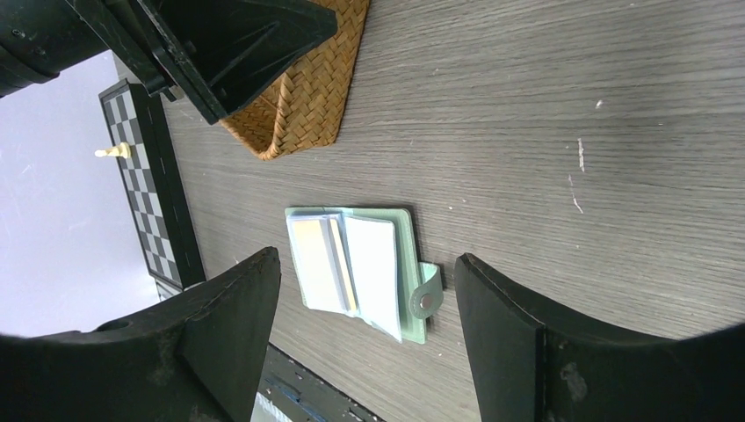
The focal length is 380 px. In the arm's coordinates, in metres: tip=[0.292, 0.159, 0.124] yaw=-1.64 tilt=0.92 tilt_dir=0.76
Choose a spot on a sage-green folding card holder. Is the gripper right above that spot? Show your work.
Sage-green folding card holder: at (386, 263)
Going straight down, the gripper lands at: (499, 200)
Error right in the picture: about -0.078 m
Error up in the picture: about -0.063 m
Picture right, in the arm's axes = (cos(yaw), sin(yaw)) = (cos(-1.64), sin(-1.64)) = (-0.069, -0.998)
Picture up, in the arm's axes = (-sin(yaw), cos(yaw)) = (0.998, -0.069)
Move = error right * picture right + error up * picture up = -0.078 * (-0.069, -0.998) + (-0.063) * (0.998, -0.069) = (-0.057, 0.082) m
Target = tip + move = (0.292, 0.159) + (-0.057, 0.082) = (0.235, 0.241) m
Length of the move = sqrt((-0.057)^2 + 0.082^2) = 0.100 m
Lined up (within 0.02 m)? 0.100 >= 0.02, so no
